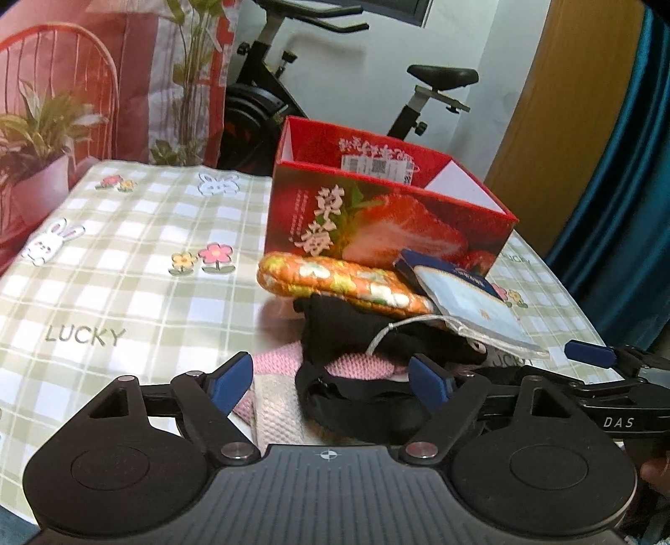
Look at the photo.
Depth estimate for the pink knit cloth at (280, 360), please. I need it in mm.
About 250 millimeters
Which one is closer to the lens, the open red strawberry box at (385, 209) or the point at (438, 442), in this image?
The point at (438, 442)
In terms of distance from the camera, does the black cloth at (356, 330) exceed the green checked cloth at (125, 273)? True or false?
False
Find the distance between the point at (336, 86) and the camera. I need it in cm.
About 115.7 centimeters
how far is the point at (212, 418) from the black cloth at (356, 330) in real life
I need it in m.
About 0.173 meters
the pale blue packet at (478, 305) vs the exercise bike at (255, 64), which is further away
The exercise bike
